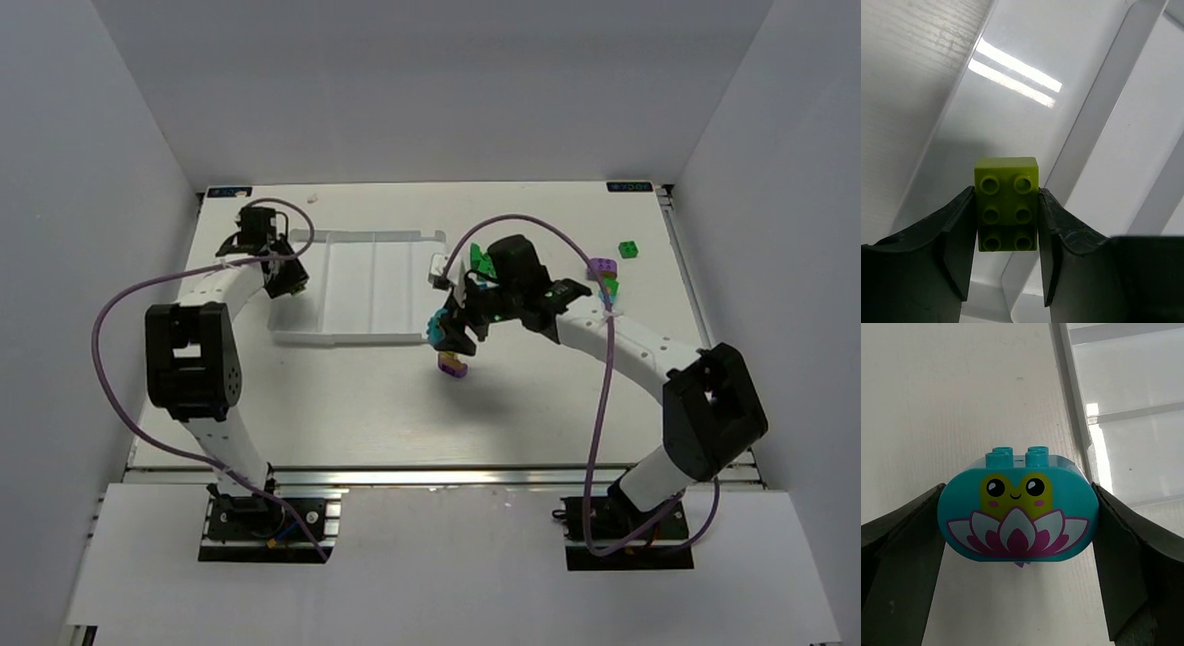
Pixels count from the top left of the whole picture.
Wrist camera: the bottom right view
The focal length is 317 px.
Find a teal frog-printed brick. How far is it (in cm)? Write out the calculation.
Position in the image: (1017, 504)
Edge pixels: (937, 508), (1097, 504)
Apparent span = √((1097 − 937)² + (508 − 504)²) = 160 px
Physical span ≈ 6.2 cm
Depth = focal length × physical span / apparent span = 317 × 6.2 / 160 = 12.3 cm
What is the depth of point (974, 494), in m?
0.121
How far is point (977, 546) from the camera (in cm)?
12.6
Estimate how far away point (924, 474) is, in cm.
29.2
